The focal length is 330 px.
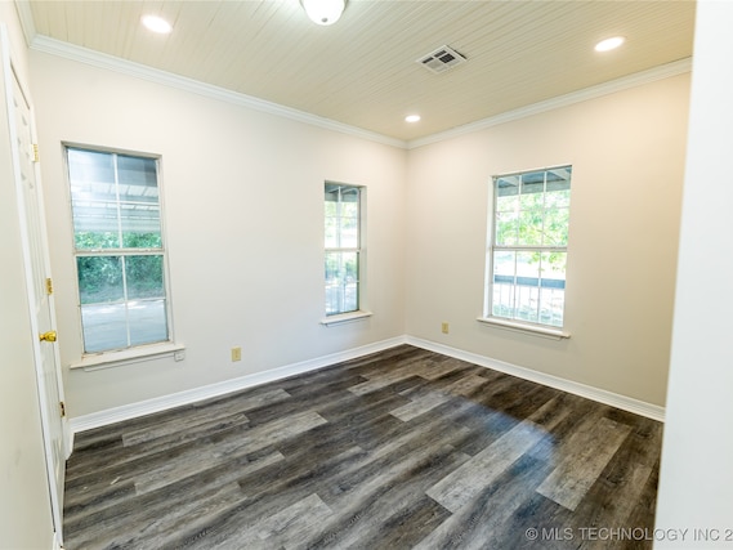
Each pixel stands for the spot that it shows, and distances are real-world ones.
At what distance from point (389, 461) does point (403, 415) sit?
588mm

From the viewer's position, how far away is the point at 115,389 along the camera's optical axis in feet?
7.98

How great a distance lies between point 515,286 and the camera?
11.9 feet

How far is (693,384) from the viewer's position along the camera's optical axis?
2.02 ft

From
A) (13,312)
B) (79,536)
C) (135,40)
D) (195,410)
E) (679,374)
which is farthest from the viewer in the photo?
(195,410)

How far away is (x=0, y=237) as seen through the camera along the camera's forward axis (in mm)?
957

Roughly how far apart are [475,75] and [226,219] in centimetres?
237

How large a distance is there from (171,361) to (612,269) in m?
3.80

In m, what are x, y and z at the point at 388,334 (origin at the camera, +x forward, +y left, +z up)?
(4.45, -0.28, -0.80)

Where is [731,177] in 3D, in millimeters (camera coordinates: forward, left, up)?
(556, -573, 154)

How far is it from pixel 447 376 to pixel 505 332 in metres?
0.79

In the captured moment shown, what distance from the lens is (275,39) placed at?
212 centimetres

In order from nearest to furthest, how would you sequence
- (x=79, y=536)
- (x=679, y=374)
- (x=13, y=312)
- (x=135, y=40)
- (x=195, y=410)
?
(x=679, y=374) < (x=13, y=312) < (x=79, y=536) < (x=135, y=40) < (x=195, y=410)

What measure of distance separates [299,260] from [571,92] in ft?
9.57

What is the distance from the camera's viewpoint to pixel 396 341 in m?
4.54

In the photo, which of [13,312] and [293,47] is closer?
[13,312]

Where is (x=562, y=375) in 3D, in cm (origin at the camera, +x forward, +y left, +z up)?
(328, -186, -96)

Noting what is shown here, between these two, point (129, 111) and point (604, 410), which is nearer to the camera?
point (129, 111)

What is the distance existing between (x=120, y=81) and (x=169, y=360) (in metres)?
2.16

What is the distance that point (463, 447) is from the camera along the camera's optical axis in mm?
2325

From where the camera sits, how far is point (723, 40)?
0.55 meters

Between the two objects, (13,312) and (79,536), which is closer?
(13,312)

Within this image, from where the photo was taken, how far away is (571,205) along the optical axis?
123 inches
